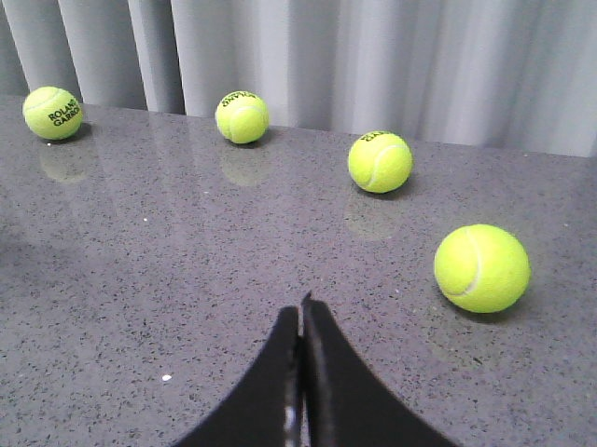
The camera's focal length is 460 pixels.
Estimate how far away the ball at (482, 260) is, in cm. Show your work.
Real size ~ 6.4 cm
Opposite edges: (482, 224), (482, 312)
Size in pixels = 312 - 224 = 88 px
Distance = focal length * real size / size in pixels = 460 * 6.4 / 88 = 33.5 cm
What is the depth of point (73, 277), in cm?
38.4
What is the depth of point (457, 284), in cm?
33.4
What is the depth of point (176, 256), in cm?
40.6
